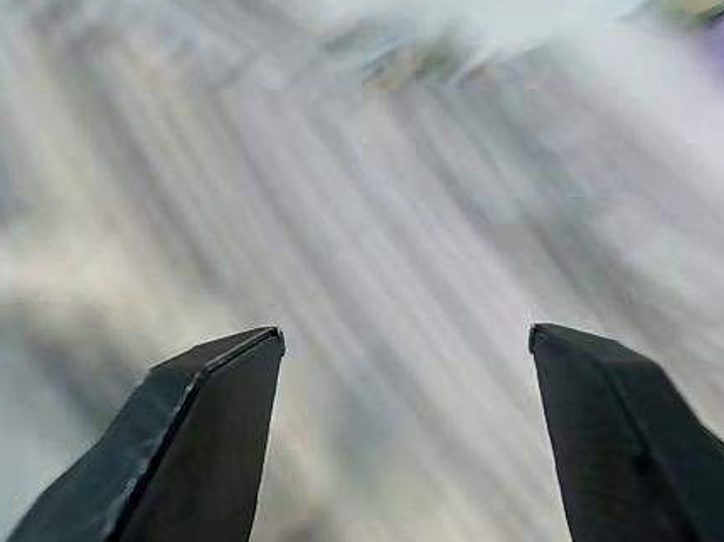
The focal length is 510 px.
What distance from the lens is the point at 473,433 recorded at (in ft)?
0.538

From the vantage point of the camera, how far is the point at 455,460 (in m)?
0.155

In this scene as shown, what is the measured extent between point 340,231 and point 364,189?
0.030 metres

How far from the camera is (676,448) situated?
55 millimetres

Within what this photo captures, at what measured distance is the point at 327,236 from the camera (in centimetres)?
19.6

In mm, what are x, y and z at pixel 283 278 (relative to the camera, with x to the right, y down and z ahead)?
(-26, 3, 175)

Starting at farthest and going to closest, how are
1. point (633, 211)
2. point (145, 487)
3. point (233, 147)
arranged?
1. point (633, 211)
2. point (233, 147)
3. point (145, 487)

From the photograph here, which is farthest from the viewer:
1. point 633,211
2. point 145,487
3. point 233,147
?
point 633,211

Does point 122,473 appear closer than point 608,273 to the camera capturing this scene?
Yes

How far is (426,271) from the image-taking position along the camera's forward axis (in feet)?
0.675

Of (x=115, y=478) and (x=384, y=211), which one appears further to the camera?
(x=384, y=211)

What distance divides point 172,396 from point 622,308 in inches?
9.19

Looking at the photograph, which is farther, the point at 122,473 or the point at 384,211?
the point at 384,211

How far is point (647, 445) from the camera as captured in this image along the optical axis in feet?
0.182

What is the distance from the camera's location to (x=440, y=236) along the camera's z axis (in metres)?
0.223

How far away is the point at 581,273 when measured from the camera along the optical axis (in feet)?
0.812

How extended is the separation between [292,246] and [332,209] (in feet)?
0.095

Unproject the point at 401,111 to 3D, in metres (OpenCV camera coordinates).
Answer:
(0.021, -0.081, 0.266)

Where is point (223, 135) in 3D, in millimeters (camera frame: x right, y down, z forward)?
(-52, -51, 206)

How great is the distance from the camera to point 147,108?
0.198 meters

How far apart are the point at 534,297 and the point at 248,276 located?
12.7 centimetres

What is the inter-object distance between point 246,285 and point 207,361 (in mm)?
91
